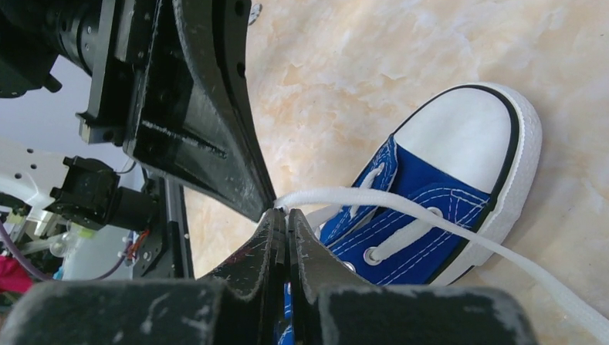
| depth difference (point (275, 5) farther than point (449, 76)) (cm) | 25.8 |
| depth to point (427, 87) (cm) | 24.5 |
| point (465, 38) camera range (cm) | 23.6 |
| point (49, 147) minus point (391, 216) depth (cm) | 55.3 |
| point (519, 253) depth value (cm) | 16.9 |
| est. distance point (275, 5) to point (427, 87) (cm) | 33.7 |
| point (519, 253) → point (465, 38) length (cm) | 15.1 |
